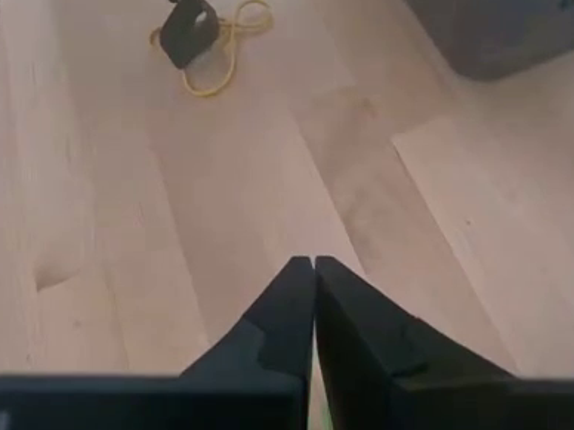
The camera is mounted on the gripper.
Question: How far apart, point to point, are the spot at column 133, row 24 and the spot at column 324, row 421?
[A] 7.3 cm [B] 15.1 cm [C] 31.0 cm
Answer: C

Question: How far apart, point to point, are the spot at column 230, row 76 and the spot at column 77, row 188?
[A] 12.8 cm [B] 7.5 cm
Answer: A

Question: How far apart, point to point, are the spot at column 443, row 359 and the spot at column 468, row 149?
[A] 24.4 cm [B] 40.0 cm
Answer: A

Question: Camera-to-spot at column 443, row 359 range?
[A] 6.4 cm [B] 10.4 cm
Answer: A

Question: Estimate the camera's range to the spot at column 77, row 188.
[A] 108.9 cm [B] 71.7 cm [C] 47.3 cm [D] 31.1 cm
Answer: D

Question: I'd like the distance from the camera to the spot at column 129, row 160.
[A] 64.1 cm [B] 31.4 cm
Answer: B

Question: Which is closest to the camera between the spot at column 230, row 76 and the spot at column 468, row 149?
[A] the spot at column 468, row 149 [B] the spot at column 230, row 76
Answer: A

